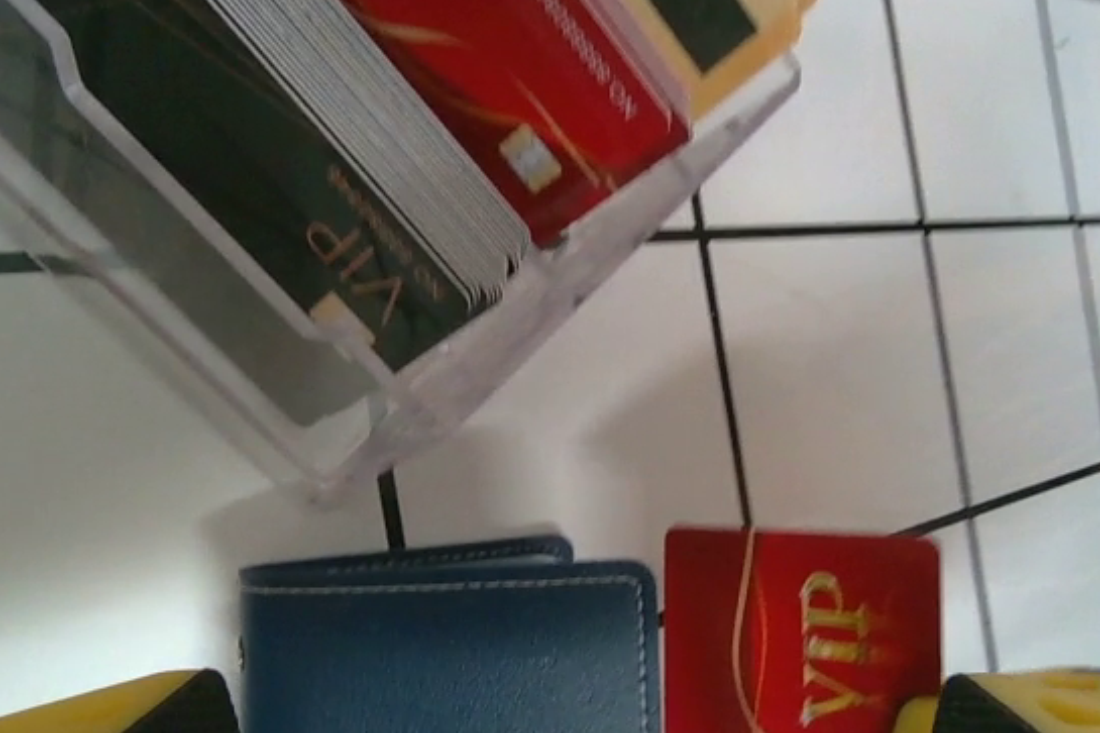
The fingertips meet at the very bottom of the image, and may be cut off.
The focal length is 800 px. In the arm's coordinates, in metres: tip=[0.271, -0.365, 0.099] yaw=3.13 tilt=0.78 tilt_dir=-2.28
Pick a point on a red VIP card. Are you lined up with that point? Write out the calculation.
Red VIP card: at (804, 637)
Going straight down, the gripper lands at: (402, 637)
Offset right in the image ≈ 0.069 m
Offset up in the image ≈ -0.001 m
Image right, in the arm's axes = (cos(yaw), sin(yaw)) = (cos(3.13), sin(3.13)) = (-1.000, 0.012)
Image up, in the arm's axes = (-sin(yaw), cos(yaw)) = (-0.012, -1.000)
Move = offset right * image right + offset up * image up = 0.069 * (-1.000, 0.012) + (-0.001) * (-0.012, -1.000) = (-0.069, 0.002) m
Goal = tip + move = (0.271, -0.365) + (-0.069, 0.002) = (0.202, -0.363) m
Length of the move = sqrt((-0.069)^2 + 0.002^2) = 0.069 m
Lined up (within 0.02 m)? 0.069 >= 0.02, so no
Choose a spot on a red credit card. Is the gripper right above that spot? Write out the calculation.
Red credit card: at (485, 21)
Going straight down, the gripper lands at: (402, 637)
Offset right in the image ≈ 0.001 m
Offset up in the image ≈ 0.104 m
Image right, in the arm's axes = (cos(yaw), sin(yaw)) = (cos(3.13), sin(3.13)) = (-1.000, 0.012)
Image up, in the arm's axes = (-sin(yaw), cos(yaw)) = (-0.012, -1.000)
Move = offset right * image right + offset up * image up = 0.001 * (-1.000, 0.012) + 0.104 * (-0.012, -1.000) = (-0.002, -0.104) m
Goal = tip + move = (0.271, -0.365) + (-0.002, -0.104) = (0.269, -0.469) m
Length of the move = sqrt((-0.002)^2 + (-0.104)^2) = 0.104 m
Lined up (within 0.02 m)? 0.104 >= 0.02, so no
